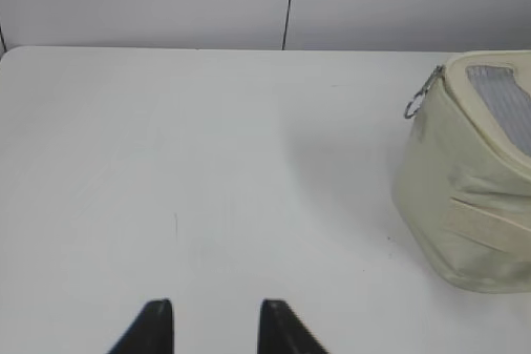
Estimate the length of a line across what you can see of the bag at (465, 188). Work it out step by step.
True span ≈ 19.2 cm
Opposite edges: (465, 53), (465, 289)
Apparent span = 289 − 53 = 236 px
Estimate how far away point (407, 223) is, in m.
0.47
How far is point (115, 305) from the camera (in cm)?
41.5
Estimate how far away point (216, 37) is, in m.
0.74
